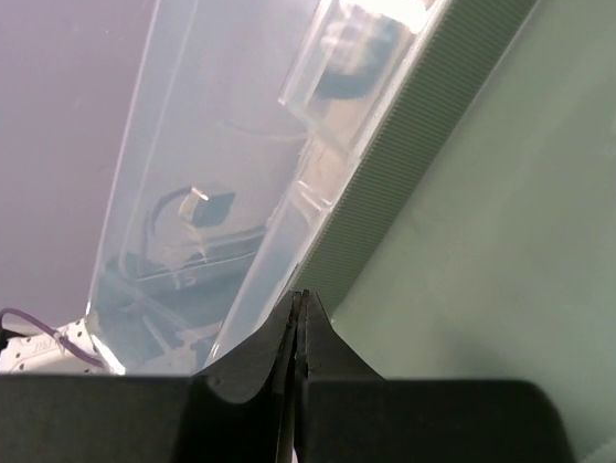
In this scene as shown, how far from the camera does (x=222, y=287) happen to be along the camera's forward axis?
32.1 centimetres

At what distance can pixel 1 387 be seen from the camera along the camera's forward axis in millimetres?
34

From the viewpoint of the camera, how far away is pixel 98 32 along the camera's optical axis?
26.28 inches

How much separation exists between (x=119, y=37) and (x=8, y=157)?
268 millimetres

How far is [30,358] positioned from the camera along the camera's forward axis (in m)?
0.531

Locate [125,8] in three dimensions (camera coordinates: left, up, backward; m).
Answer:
(0.272, 0.332, -0.662)

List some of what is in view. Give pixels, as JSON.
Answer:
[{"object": "ribbed green tray", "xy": [542, 198]}, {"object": "lid", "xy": [189, 144]}]

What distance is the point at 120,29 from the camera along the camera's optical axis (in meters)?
0.674

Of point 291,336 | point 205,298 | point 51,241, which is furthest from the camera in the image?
point 51,241

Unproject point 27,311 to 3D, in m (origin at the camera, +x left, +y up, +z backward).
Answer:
(0.564, -0.160, -0.872)

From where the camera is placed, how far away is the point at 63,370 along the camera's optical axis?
1.735ft

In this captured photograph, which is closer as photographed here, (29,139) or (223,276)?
(223,276)

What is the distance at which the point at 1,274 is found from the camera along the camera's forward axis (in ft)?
2.681

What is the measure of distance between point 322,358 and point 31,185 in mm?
822

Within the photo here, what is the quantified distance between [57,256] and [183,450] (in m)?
0.929

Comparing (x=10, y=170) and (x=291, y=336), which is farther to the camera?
(x=10, y=170)

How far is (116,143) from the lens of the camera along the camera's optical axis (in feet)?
2.476

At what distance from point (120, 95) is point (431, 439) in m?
0.794
